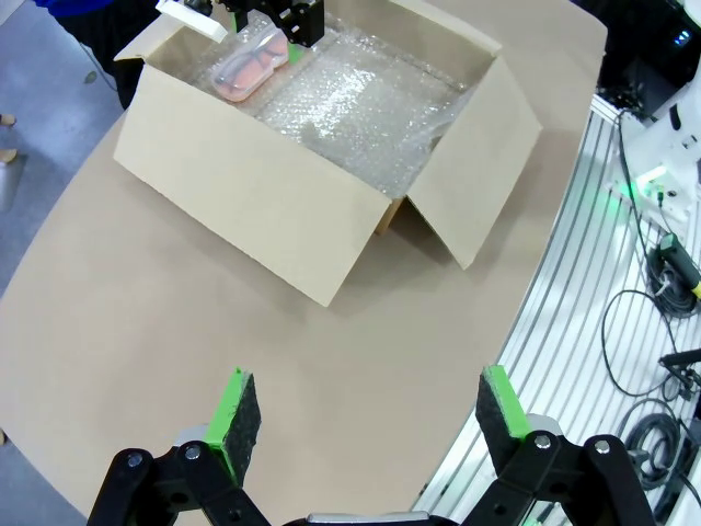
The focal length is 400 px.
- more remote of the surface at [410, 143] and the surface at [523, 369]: the surface at [523, 369]
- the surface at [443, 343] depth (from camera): 0.434 m
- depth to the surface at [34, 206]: 1.393 m
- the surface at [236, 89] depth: 0.472 m
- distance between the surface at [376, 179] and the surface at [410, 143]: 0.070 m
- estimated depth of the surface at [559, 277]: 0.621 m
